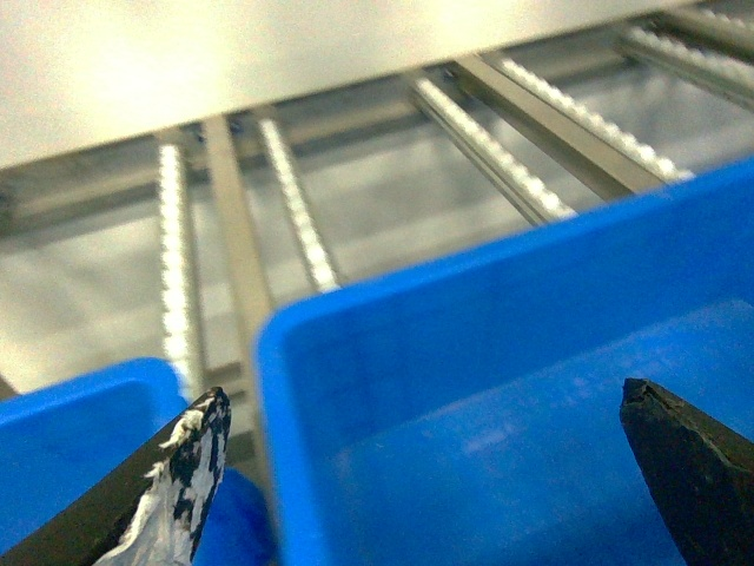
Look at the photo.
Prompt: How far does the arm still need to advance before the fingertips are even with the blue tray @ 378,370?
Response: 16.9 centimetres

Prompt: Which direction, left or right, aligns the end effector with the blue tray @ 378,370?
Response: left

